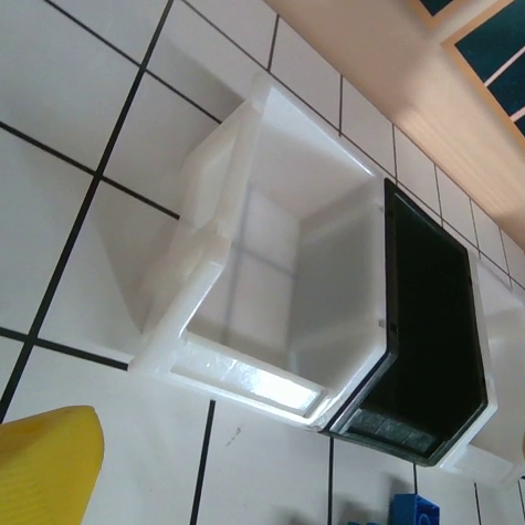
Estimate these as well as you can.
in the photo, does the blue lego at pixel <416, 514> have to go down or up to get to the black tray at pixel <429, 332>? Up
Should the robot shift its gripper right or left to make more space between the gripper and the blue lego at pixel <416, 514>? Left
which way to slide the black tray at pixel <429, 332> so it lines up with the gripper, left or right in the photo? Left
